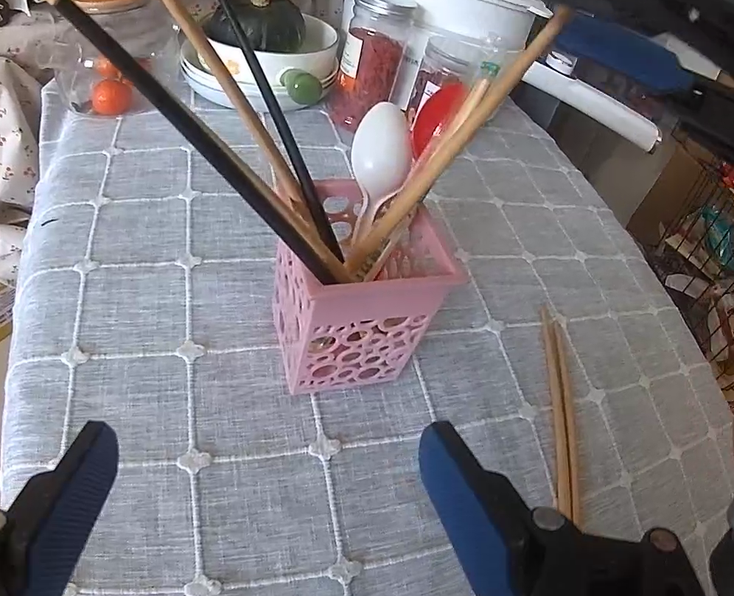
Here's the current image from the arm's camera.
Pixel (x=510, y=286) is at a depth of 36.1 cm.
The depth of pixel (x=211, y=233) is 31.0 cm.
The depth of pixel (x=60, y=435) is 19.5 cm.
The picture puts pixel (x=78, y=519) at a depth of 7.0 cm.
